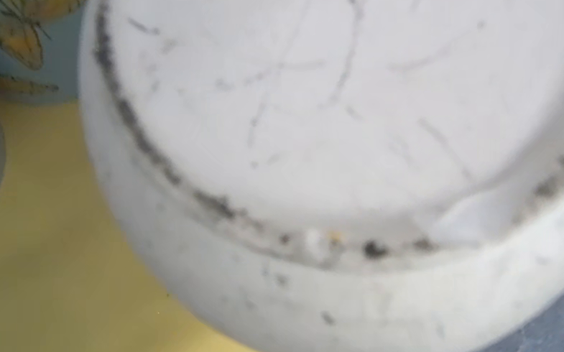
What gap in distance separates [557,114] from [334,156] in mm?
26

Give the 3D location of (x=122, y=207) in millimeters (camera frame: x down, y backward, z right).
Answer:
(4, -62, -20)

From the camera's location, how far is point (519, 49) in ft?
0.19

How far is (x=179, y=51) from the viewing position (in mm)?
62

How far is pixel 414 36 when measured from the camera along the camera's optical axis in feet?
0.20

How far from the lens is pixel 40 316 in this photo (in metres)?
0.19

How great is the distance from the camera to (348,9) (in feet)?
0.20

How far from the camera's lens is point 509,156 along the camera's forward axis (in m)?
0.05

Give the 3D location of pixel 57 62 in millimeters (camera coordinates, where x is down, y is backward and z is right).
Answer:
(-40, -190, -85)

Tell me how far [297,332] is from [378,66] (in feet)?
0.10

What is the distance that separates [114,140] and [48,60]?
14.7 cm

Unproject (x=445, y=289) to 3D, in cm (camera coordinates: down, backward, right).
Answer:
(1.2, -5.1, 1.8)

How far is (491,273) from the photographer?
0.166 ft

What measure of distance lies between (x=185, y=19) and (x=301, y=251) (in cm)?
3.3

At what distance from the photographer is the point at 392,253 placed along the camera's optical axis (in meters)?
0.05

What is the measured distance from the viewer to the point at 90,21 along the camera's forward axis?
2.56 inches

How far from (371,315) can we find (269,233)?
1.4 cm
